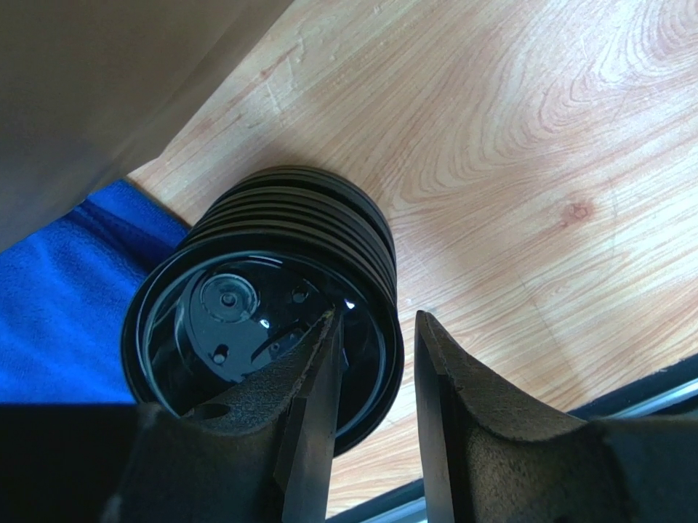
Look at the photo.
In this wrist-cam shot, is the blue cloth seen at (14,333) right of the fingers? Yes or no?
no

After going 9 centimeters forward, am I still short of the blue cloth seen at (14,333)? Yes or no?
no

